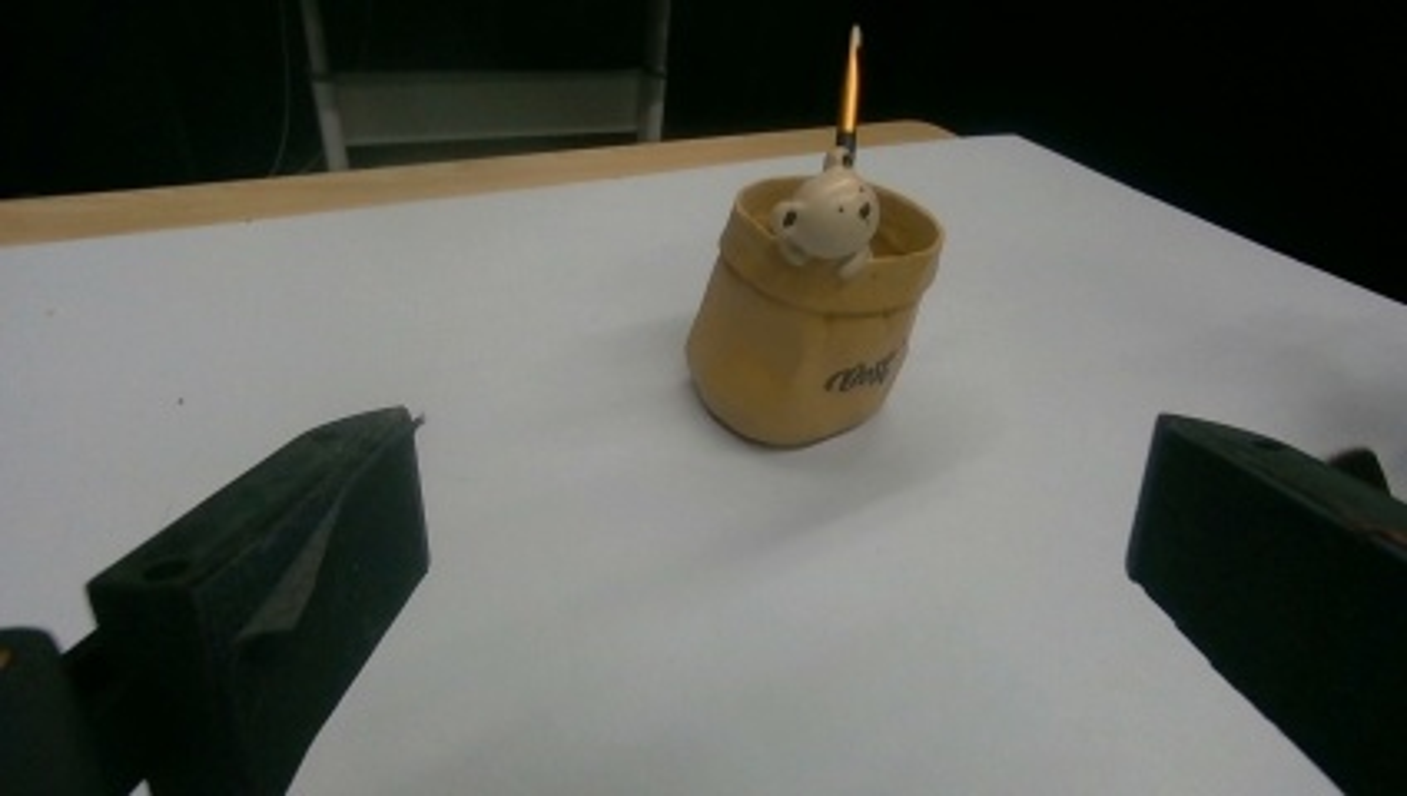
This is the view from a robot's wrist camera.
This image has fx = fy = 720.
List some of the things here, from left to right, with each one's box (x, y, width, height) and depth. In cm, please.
- tan pen holder cup: [687, 176, 255, 272], 24.2 cm
- orange pencil: [836, 27, 27, 139], 27.3 cm

